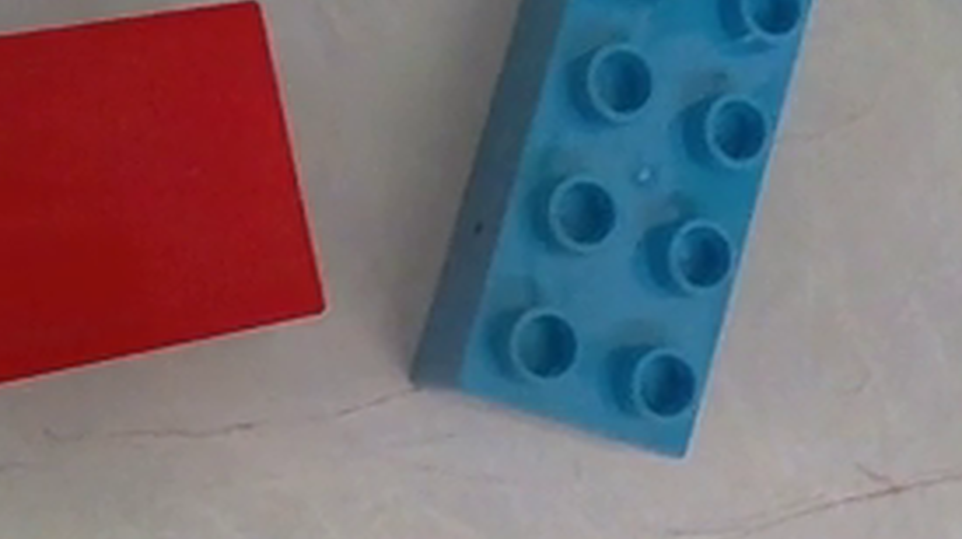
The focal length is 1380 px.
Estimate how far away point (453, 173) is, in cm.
17.7
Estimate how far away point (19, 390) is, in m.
0.160
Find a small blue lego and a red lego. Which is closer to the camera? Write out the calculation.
Small blue lego: pixel (659, 33), depth ~ 16.6 cm
Red lego: pixel (82, 183), depth ~ 13.0 cm
Compare the depths: 13.0 < 16.6
Closer: red lego
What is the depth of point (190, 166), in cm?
13.4
